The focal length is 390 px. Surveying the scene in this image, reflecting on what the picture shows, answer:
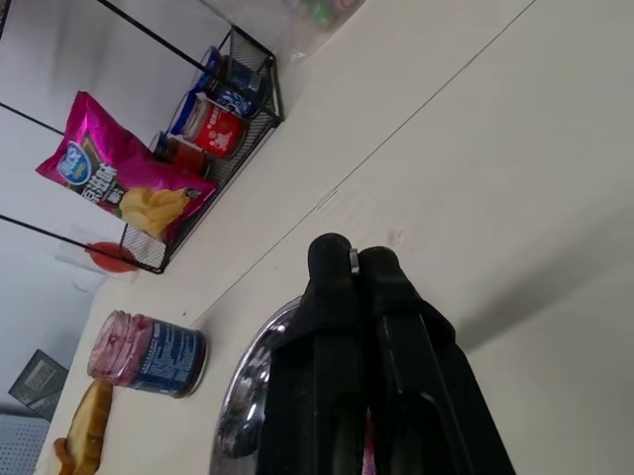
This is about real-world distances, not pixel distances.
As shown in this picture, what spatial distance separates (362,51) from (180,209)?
30.4cm

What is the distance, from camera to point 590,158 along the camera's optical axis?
143 millimetres

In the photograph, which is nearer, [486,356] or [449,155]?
[486,356]

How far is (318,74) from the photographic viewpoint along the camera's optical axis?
39.7 cm

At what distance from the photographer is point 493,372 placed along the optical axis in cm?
13.7

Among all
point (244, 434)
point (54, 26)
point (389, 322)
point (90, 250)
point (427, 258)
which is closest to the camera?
point (389, 322)

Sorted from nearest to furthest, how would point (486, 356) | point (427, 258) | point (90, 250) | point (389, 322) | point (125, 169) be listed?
point (389, 322) → point (486, 356) → point (427, 258) → point (125, 169) → point (90, 250)

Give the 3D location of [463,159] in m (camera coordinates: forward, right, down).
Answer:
(0.194, 0.076, -0.040)

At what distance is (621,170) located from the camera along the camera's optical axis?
5.24 inches

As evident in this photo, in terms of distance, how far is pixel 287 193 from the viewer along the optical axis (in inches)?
13.45

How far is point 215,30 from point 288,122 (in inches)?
10.71

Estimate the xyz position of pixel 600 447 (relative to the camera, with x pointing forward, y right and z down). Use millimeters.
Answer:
(107, 80, 58)

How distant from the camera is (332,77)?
1.208ft

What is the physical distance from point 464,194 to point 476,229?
22 mm

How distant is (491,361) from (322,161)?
212mm

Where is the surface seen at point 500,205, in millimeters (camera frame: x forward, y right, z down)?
(165, 81, -14)

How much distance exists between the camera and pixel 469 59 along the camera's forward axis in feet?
0.73

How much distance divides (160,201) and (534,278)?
0.45 m

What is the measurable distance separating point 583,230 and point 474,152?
0.07m

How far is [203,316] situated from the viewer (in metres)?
0.38

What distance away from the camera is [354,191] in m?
0.26

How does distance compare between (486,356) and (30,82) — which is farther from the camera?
(30,82)

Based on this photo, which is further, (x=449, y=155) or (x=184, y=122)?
(x=184, y=122)
